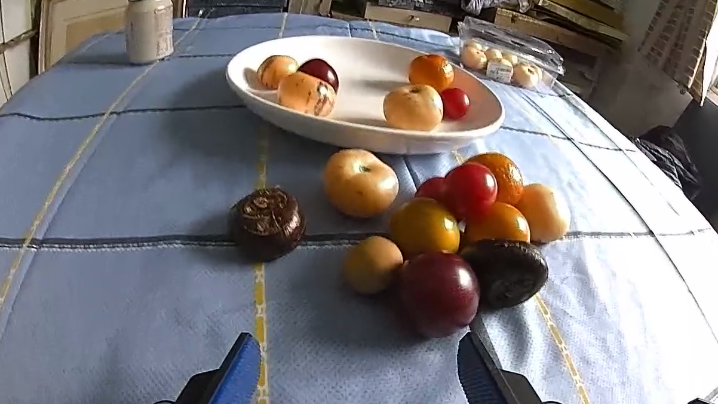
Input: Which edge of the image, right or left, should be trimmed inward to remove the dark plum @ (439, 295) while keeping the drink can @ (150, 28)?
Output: right
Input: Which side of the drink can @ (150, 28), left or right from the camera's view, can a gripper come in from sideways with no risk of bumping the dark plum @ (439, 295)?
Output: left
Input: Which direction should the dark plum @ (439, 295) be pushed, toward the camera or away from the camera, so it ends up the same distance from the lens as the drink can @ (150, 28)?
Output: away from the camera
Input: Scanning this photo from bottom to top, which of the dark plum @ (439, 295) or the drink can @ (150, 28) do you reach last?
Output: the drink can
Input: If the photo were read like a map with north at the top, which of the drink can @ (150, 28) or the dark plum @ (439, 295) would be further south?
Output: the dark plum
